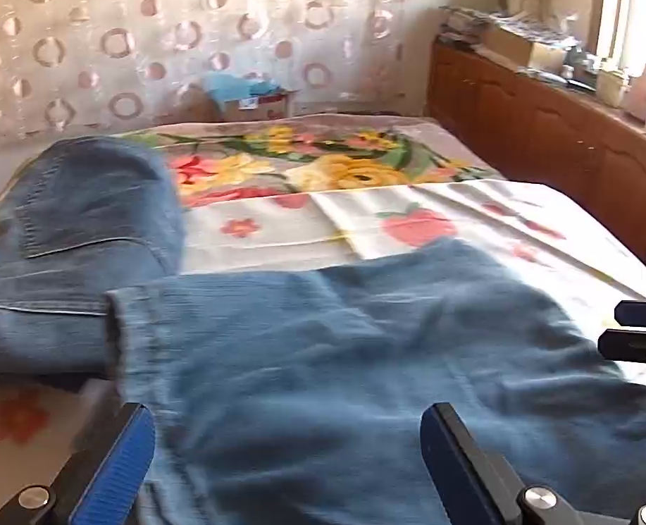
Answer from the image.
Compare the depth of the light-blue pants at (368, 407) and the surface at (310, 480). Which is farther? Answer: the light-blue pants at (368, 407)
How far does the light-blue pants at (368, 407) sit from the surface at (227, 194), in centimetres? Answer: 89.2 centimetres
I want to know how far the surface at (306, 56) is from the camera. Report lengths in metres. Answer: 1.938 metres
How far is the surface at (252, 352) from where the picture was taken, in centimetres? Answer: 21.6 centimetres
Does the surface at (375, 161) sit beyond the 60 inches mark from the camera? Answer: no
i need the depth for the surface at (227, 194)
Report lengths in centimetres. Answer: 102.6 centimetres
